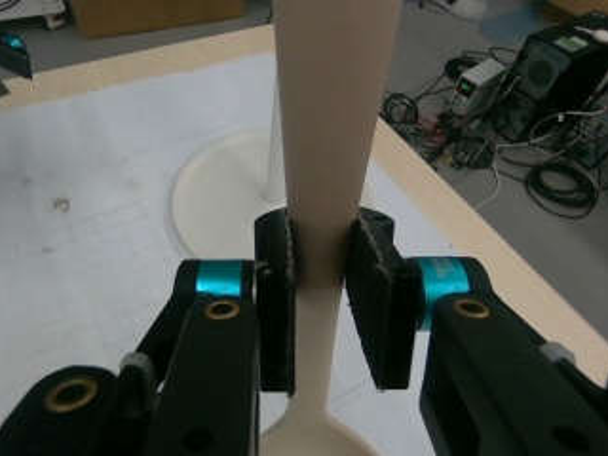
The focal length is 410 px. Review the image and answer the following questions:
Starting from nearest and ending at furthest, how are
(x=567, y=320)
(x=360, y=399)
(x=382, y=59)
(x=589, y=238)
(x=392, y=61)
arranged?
(x=382, y=59) < (x=360, y=399) < (x=567, y=320) < (x=589, y=238) < (x=392, y=61)

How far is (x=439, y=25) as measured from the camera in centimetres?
216.0

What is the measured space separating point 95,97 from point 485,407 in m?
0.572

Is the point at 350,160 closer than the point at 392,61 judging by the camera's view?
Yes

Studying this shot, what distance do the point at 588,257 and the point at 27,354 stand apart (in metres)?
1.503

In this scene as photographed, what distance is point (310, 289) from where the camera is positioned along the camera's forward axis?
0.370ft

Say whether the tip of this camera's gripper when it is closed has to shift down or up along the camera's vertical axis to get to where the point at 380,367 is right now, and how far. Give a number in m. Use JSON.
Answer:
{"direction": "down", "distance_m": 0.022}

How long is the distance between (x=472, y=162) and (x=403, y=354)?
1.561 meters

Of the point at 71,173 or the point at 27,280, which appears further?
the point at 71,173

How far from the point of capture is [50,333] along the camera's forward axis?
32.6 cm

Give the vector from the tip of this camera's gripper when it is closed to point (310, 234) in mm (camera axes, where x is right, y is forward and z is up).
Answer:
(0, -19, 5)

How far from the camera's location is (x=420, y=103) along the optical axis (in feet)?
5.649

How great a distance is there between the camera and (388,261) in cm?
7.9

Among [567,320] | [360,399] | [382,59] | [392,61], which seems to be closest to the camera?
[382,59]

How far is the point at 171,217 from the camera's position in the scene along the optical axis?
0.410m

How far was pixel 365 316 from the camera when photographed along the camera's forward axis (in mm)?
90

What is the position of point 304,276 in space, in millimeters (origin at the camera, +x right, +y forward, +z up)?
(0, 107, -13)

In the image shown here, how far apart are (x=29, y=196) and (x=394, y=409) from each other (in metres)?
0.401

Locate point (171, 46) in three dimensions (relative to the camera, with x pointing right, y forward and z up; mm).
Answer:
(-206, 628, 283)

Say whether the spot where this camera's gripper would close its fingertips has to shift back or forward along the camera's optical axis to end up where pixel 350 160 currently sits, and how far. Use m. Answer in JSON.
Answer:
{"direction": "back", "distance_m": 0.035}

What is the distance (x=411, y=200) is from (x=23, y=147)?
1.446 ft

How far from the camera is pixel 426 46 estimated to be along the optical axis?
2014 millimetres

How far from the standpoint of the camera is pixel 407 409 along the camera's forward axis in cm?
32.8

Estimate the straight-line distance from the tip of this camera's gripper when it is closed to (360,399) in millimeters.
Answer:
254

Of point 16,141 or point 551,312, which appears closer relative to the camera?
point 551,312

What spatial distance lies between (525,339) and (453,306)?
0.44 inches

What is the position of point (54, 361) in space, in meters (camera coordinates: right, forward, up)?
(-0.198, 0.313, -0.106)
